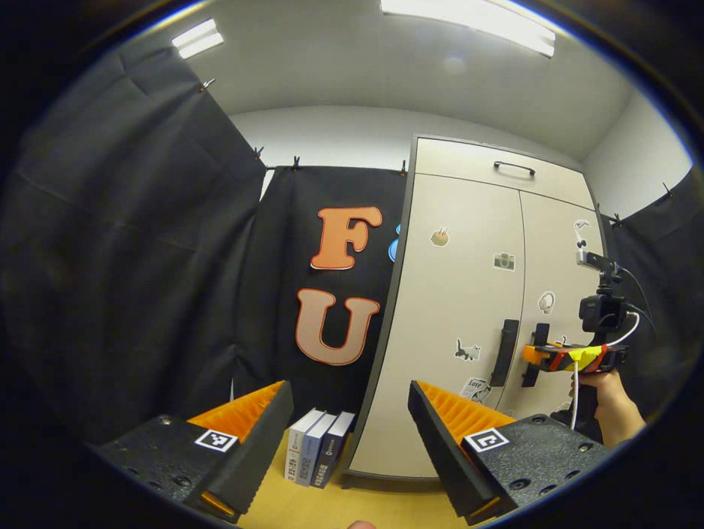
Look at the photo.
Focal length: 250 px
Q1. If you measured straight from the double-door shoe cabinet @ (467, 308) to pixel (177, 384) with a ruler, what would you get (mm)? A rough figure will do.
A1. 833 mm

Q2. Which has more distance from the camera: the double-door shoe cabinet @ (467, 308) or pixel (409, 129)?
A2. pixel (409, 129)

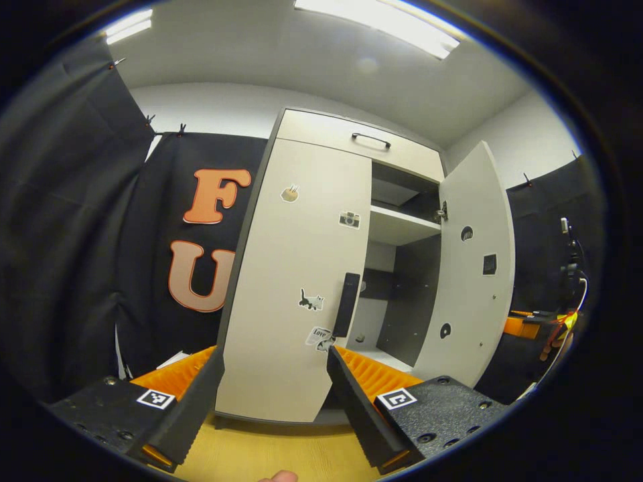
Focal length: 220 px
Q3. If you measured straight from the top drawer handle @ (370, 138) to the pale shoe cabinet @ (319, 134) with a ruler, what would you get (mm)? A rough figure will do.
A3. 153 mm

Q4. Which has more distance from the camera: the pale shoe cabinet @ (319, 134) or pixel (374, 379)?
A4. the pale shoe cabinet @ (319, 134)

